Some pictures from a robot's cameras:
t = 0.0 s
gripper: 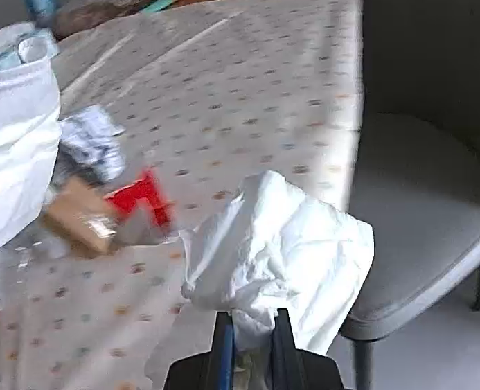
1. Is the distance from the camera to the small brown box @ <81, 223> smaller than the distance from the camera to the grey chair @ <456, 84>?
yes
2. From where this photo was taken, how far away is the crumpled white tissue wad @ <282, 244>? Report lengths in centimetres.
12.2 cm
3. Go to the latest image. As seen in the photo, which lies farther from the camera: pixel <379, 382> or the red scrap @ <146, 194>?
pixel <379, 382>
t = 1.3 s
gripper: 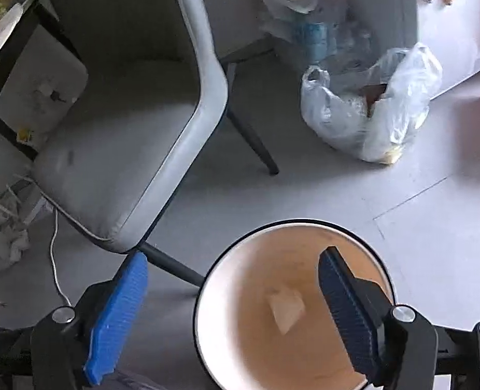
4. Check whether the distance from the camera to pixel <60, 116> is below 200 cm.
yes
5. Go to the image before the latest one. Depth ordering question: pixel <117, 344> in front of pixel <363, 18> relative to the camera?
yes
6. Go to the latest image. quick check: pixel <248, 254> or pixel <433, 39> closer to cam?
pixel <248, 254>
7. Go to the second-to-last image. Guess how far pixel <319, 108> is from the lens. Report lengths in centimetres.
34.0 cm
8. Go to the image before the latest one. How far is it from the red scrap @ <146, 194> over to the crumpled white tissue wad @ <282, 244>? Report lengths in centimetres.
18.0 cm
